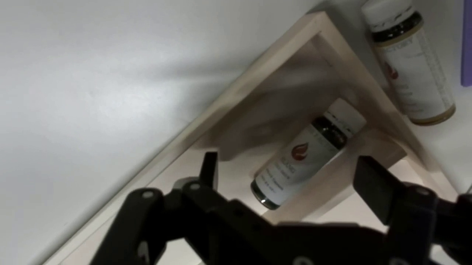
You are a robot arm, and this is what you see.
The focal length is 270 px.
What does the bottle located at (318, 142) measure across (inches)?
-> 0.9 inches
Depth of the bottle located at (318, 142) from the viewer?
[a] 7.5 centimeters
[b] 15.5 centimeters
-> b
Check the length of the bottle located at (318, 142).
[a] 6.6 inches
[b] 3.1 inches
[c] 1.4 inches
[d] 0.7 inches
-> b
